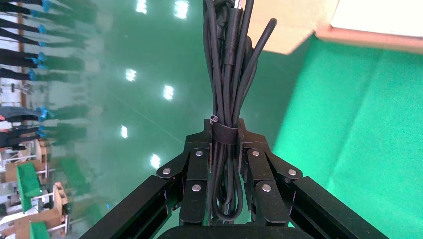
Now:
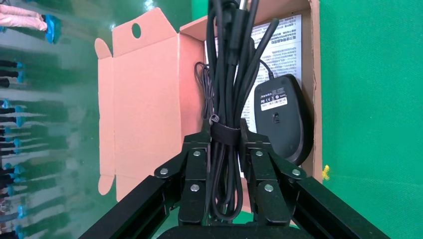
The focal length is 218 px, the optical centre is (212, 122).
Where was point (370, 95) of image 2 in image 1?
out of view
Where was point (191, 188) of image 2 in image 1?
on the gripper
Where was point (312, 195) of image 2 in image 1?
on the gripper
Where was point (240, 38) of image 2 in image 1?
moved
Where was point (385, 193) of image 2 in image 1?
out of view
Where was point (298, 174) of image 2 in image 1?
on the gripper
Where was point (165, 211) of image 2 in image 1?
on the gripper
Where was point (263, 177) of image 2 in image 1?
on the gripper
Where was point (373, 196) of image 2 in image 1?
out of view
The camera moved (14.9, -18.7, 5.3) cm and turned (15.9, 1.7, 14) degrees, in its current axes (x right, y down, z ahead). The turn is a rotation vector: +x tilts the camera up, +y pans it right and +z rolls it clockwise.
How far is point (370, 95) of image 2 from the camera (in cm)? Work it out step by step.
Same point in image 1: out of view, so can't triangulate
Depth ≈ 20.4 cm
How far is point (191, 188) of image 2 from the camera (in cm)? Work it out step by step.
Same point in image 1: it moves with the camera, so can't triangulate
Depth ≈ 9.3 cm
